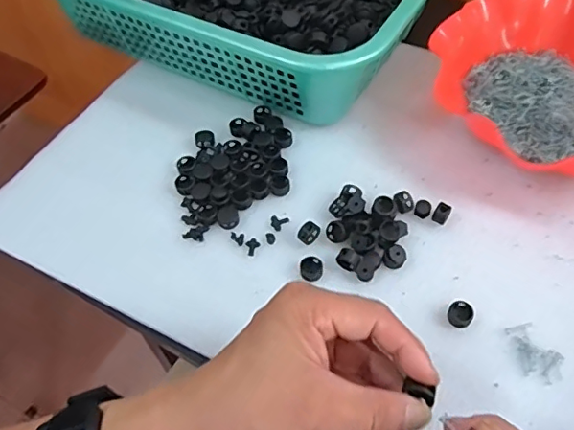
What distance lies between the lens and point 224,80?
501 mm

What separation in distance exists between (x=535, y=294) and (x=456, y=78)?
213mm

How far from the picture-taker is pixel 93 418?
279 millimetres

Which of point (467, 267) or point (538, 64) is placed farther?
point (538, 64)

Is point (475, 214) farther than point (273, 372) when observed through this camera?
Yes

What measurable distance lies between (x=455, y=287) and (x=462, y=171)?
4.52 inches

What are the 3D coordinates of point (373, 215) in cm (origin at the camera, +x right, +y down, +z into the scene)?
(6.8, 0.0, 41.4)

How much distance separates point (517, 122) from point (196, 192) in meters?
0.291

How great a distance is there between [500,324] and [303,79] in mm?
241

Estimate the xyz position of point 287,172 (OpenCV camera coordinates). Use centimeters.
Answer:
(0.1, -3.7, 46.0)

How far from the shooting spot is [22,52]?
1.631m

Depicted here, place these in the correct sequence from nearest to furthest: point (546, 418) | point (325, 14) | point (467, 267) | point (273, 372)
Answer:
point (273, 372) → point (546, 418) → point (467, 267) → point (325, 14)

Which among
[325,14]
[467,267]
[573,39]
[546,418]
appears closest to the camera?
[546,418]

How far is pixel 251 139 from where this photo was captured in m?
0.473

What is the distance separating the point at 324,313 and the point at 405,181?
0.217 meters

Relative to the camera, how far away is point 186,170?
0.465m

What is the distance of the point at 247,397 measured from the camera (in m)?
0.260

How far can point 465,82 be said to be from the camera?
48.7 centimetres

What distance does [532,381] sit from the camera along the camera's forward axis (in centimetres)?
35.5

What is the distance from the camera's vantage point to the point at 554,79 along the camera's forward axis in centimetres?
48.8

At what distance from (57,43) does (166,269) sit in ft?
4.582

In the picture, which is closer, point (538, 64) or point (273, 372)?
point (273, 372)

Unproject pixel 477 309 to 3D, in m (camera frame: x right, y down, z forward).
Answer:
(0.139, 0.068, 0.385)
